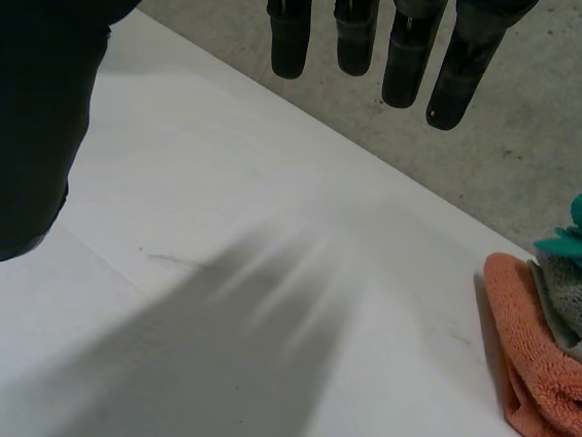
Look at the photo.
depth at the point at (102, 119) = 32.2 cm
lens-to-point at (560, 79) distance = 56.1 cm
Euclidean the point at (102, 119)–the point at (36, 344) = 22.1 cm
